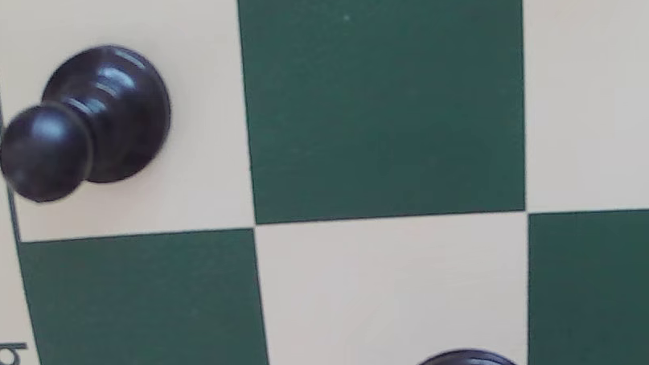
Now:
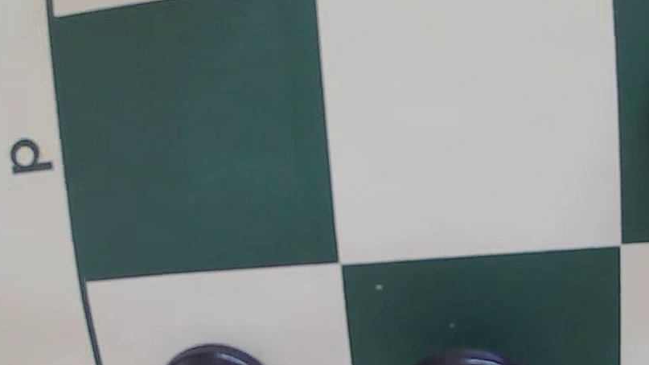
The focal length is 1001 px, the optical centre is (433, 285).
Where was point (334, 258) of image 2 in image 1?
out of view
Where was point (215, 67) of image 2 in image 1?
out of view
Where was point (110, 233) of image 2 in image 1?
out of view
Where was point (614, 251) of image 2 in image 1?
out of view
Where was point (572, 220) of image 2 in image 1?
out of view
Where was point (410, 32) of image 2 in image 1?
out of view
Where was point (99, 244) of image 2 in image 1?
out of view
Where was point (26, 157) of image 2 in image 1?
out of view
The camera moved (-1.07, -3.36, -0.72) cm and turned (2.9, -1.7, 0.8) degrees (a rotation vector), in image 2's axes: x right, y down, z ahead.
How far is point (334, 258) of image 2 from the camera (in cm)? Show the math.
Same point in image 1: out of view, so can't triangulate
Depth by eye ≈ 13.1 cm
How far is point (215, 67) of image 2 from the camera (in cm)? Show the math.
Same point in image 1: out of view, so can't triangulate
Depth by eye ≈ 12.4 cm
